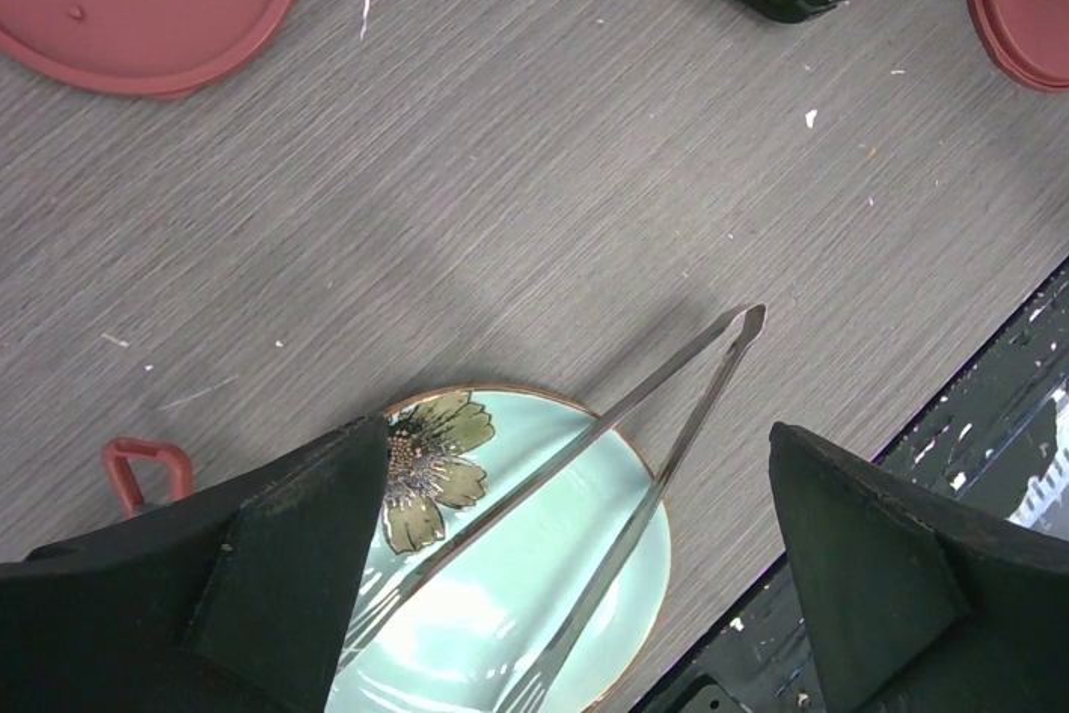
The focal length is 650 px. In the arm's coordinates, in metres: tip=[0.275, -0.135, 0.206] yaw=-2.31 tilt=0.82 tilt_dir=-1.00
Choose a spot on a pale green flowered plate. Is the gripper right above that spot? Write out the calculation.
Pale green flowered plate: at (474, 434)
Going straight down, the gripper lands at: (483, 359)
Offset right in the image ≈ -0.007 m
Offset up in the image ≈ -0.037 m
Image right, in the arm's axes = (cos(yaw), sin(yaw)) = (cos(-2.31), sin(-2.31)) = (-0.674, -0.739)
Image up, in the arm's axes = (-sin(yaw), cos(yaw)) = (0.739, -0.674)
Move = offset right × image right + offset up × image up = -0.007 × (-0.674, -0.739) + (-0.037) × (0.739, -0.674) = (-0.023, 0.030) m
Target = tip + move = (0.275, -0.135) + (-0.023, 0.030) = (0.252, -0.105) m
Distance to move = √((-0.023)² + 0.030²) = 0.038 m
Lined up (within 0.02 m)? 0.038 ≥ 0.02, so no
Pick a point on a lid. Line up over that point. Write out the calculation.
Lid: at (150, 42)
Going straight down, the gripper lands at: (483, 359)
Offset right in the image ≈ -0.141 m
Offset up in the image ≈ 0.140 m
Image right, in the arm's axes = (cos(yaw), sin(yaw)) = (cos(-2.31), sin(-2.31)) = (-0.674, -0.739)
Image up, in the arm's axes = (-sin(yaw), cos(yaw)) = (0.739, -0.674)
Move = offset right × image right + offset up × image up = -0.141 × (-0.674, -0.739) + 0.140 × (0.739, -0.674) = (0.198, 0.010) m
Target = tip + move = (0.275, -0.135) + (0.198, 0.010) = (0.473, -0.125) m
Distance to move = √(0.198² + 0.010²) = 0.198 m
Lined up already (within 0.02 m)? 0.198 ≥ 0.02, so no
